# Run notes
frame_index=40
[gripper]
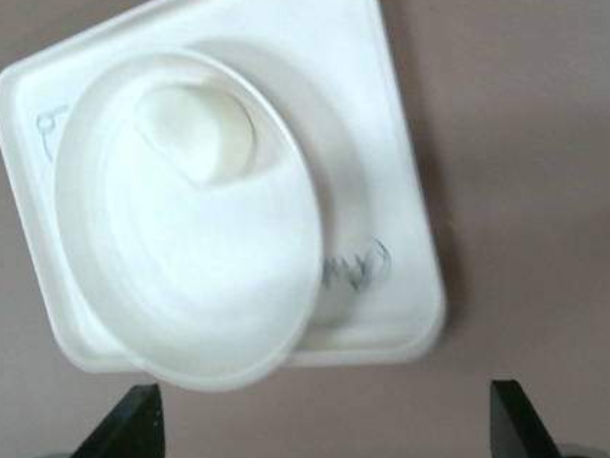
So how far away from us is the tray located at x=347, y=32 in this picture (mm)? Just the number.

280

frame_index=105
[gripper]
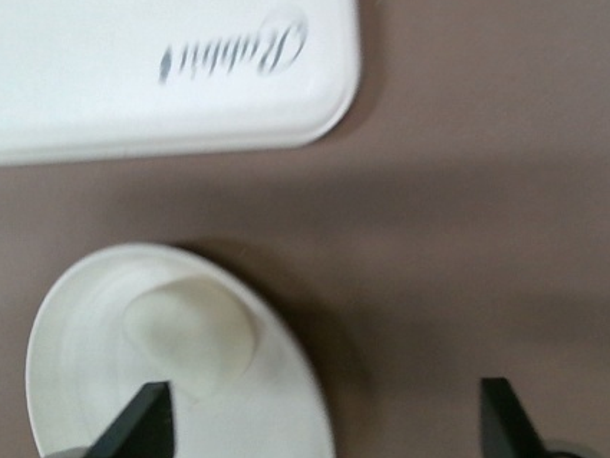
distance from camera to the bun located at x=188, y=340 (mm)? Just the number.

310

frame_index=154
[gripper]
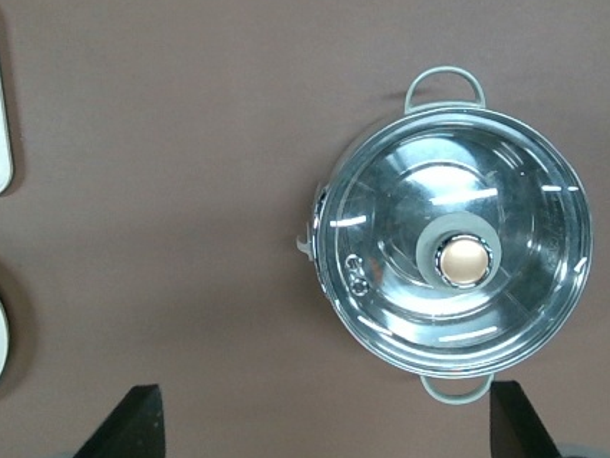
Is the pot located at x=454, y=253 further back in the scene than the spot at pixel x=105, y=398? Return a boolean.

false

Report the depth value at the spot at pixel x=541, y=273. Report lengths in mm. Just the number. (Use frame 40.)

261

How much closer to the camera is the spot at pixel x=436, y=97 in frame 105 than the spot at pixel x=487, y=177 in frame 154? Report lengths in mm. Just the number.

328

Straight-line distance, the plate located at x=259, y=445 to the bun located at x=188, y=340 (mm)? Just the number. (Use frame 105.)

67

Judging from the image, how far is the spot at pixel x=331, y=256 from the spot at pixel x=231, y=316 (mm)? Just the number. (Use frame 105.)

67

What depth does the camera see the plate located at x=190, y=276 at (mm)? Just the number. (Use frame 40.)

374

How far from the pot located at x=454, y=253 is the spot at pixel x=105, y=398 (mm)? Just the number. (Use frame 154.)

464

